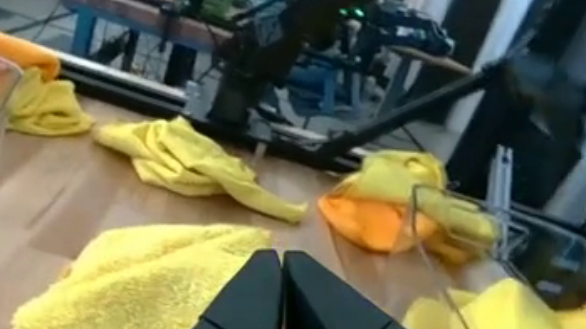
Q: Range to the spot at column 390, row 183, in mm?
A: about 619 millimeters
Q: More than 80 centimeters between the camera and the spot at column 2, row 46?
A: no
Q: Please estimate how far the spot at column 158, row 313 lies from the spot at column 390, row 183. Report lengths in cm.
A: about 39.1 centimeters
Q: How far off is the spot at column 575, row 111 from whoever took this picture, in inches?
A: about 16.0 inches
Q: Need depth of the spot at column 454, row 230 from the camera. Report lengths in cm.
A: about 62.0 centimeters
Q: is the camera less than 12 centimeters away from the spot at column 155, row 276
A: no
